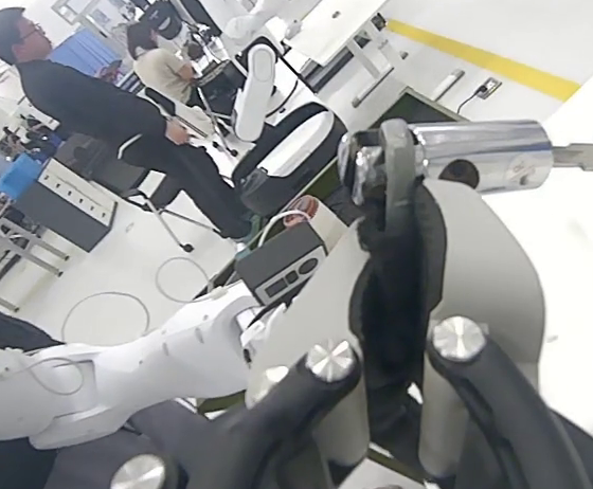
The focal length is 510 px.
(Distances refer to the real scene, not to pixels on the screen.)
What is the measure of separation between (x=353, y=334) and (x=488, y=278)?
2.8cm

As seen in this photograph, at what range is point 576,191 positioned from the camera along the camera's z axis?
23.66 inches

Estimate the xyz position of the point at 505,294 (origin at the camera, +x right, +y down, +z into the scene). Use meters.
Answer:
(0.040, 0.010, 0.093)

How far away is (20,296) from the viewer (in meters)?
5.158

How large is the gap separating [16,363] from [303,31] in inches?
100.97

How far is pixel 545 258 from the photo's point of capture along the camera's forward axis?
575 millimetres

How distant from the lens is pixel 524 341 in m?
0.090

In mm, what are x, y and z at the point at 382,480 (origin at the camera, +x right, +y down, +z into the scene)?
(242, 666, 1417)

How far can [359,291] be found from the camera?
0.351 ft

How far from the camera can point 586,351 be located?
472 mm

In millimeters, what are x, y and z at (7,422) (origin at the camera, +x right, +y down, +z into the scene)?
(-244, 153, 477)

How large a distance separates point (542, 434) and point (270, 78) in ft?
8.306

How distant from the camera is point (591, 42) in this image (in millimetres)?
2010

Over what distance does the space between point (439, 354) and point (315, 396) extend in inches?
0.84

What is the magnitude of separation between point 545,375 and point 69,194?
16.774 ft

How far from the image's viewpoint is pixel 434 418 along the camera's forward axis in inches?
3.39

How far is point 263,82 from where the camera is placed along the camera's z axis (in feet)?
8.035
